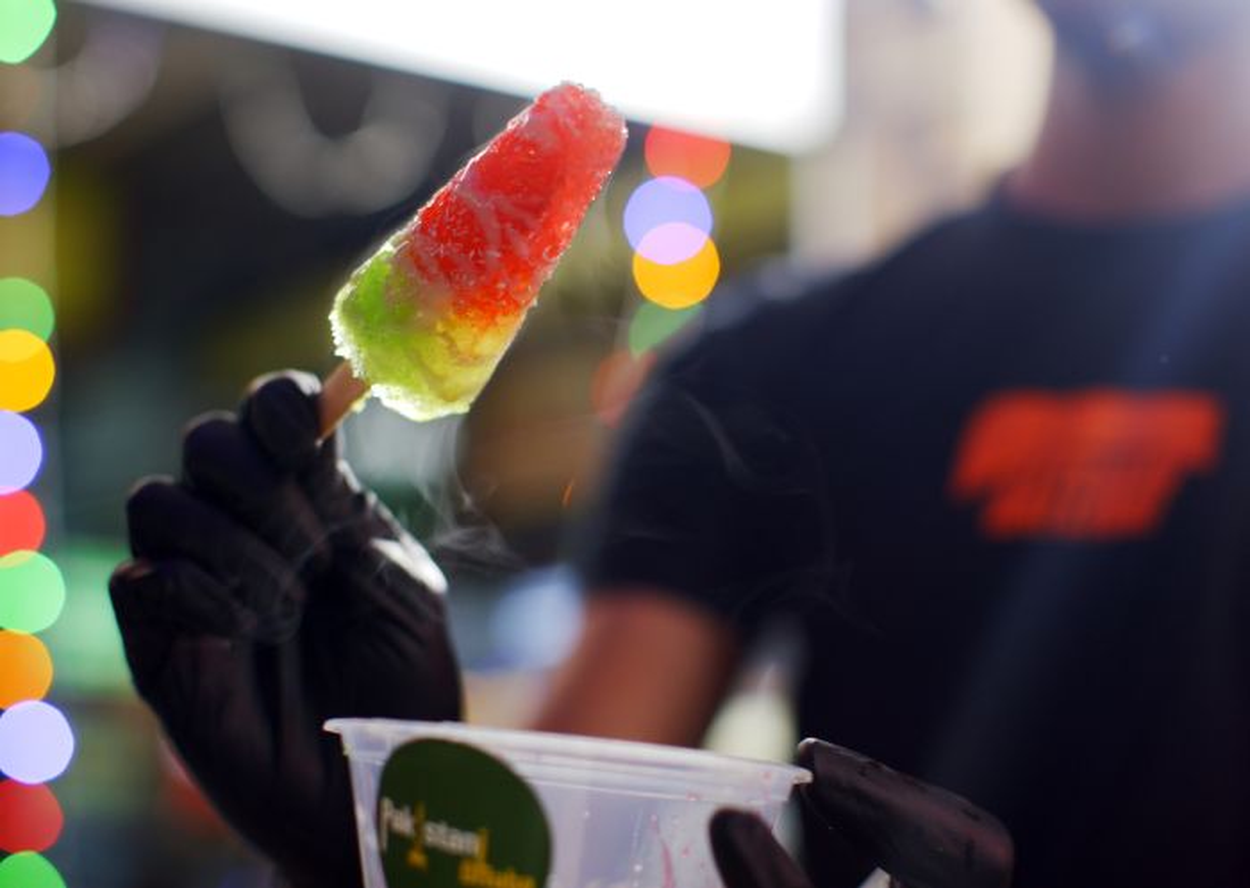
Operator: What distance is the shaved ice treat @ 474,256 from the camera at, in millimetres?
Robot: 535 millimetres
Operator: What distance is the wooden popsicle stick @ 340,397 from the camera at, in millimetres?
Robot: 556 millimetres
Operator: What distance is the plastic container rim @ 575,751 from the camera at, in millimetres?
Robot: 485 millimetres
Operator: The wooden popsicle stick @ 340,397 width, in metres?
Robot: 0.010 metres
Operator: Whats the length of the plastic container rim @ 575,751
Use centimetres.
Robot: 11.6 centimetres
